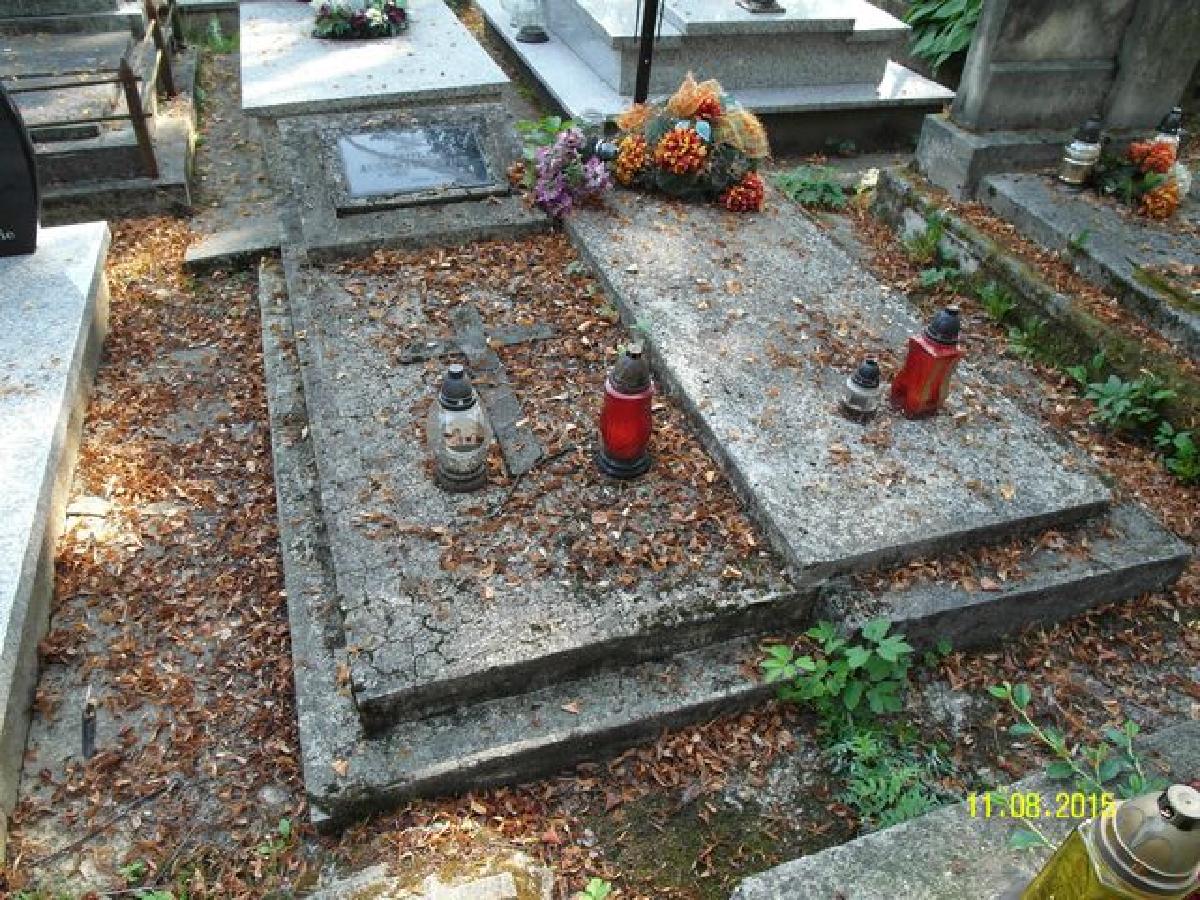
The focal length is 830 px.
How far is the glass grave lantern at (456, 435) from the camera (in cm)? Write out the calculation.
Endpoints: (460, 362), (460, 492)
True span ≈ 26.5 cm
Apparent span = 492 − 362 = 130 px
Distance from the camera = focal length × true span / apparent span = 830 × 26.5 / 130 = 169.2 cm
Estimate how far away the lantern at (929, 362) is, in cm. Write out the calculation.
Endpoints: (952, 306), (907, 417)
True span ≈ 28.0 cm
Apparent span = √((952 − 907)² + (417 − 306)²) = 120 px
Distance from the camera = focal length × true span / apparent span = 830 × 28.0 / 120 = 193.7 cm
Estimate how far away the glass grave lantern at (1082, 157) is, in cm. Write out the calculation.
Endpoints: (1098, 119), (1065, 185)
True span ≈ 23.4 cm
Apparent span = √((1098 − 1065)² + (185 − 119)²) = 74 px
Distance from the camera = focal length × true span / apparent span = 830 × 23.4 / 74 = 262.5 cm
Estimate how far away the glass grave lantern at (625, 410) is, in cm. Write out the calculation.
Endpoints: (630, 343), (624, 479)
True span ≈ 28.6 cm
Apparent span = √((630 − 624)² + (479 − 343)²) = 136 px
Distance from the camera = focal length × true span / apparent span = 830 × 28.6 / 136 = 174.5 cm
